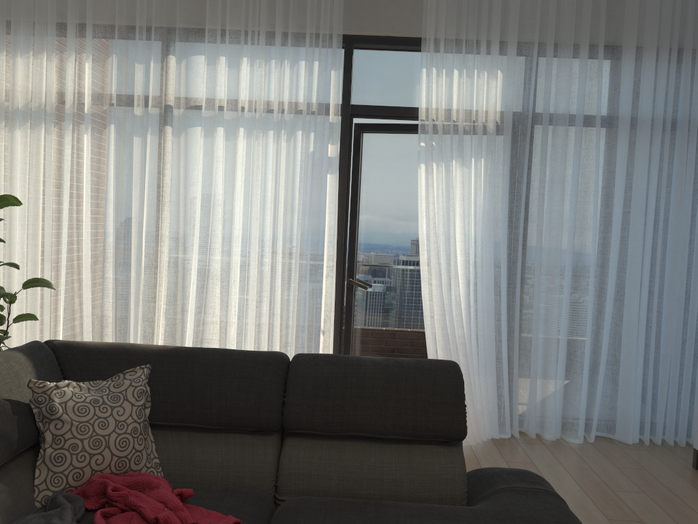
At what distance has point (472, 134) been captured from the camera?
3.76m

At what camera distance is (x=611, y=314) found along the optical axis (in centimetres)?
370

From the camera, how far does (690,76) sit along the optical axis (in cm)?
361

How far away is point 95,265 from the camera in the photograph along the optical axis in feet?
12.4

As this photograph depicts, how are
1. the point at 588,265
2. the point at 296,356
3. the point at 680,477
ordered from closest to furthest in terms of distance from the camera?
the point at 296,356, the point at 680,477, the point at 588,265

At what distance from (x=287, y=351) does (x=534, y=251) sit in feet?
5.50

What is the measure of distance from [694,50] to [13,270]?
4.39m

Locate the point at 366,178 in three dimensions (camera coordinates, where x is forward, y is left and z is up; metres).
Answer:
(4.17, -0.12, 0.58)

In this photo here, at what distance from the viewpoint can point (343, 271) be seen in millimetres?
3987

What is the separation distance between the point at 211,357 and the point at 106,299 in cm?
198

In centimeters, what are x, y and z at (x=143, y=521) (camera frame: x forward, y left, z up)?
(162, 55, -70)

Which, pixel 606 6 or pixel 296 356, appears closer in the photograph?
pixel 296 356

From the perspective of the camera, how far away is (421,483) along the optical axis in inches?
79.7

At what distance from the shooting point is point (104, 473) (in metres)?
1.82

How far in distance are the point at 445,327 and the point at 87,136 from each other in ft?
8.06

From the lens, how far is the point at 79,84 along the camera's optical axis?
3.80 m

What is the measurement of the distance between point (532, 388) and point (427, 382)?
181 cm

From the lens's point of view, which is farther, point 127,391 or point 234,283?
point 234,283

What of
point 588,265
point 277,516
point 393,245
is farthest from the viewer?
point 393,245

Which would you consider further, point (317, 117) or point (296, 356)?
point (317, 117)

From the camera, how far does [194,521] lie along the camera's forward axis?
1.65 meters

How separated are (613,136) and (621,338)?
1247mm

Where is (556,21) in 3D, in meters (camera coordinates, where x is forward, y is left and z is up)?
(3.71, -1.28, 1.48)
